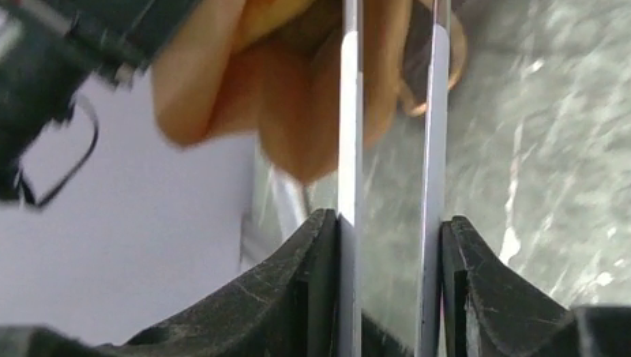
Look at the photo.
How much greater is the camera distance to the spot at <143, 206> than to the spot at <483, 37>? 41.7 centimeters
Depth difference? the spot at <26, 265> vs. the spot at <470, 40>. 36.0 centimeters
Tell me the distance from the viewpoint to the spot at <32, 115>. 40.2 centimeters
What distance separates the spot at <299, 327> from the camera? 9.1 centimeters
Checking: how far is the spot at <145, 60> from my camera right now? 41.1 centimeters
